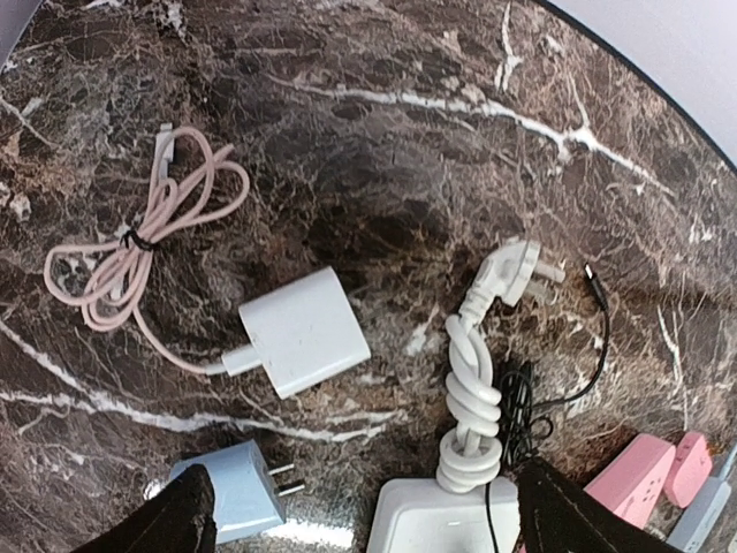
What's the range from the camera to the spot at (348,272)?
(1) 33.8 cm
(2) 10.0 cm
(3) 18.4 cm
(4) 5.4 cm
3
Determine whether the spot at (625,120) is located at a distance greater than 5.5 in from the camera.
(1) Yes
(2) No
1
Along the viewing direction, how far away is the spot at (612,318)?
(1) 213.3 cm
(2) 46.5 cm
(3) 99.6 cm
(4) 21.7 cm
4
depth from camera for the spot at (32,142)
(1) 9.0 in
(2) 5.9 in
2
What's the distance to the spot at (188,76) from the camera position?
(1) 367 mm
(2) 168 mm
2
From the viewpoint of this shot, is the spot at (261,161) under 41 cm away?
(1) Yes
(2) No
1
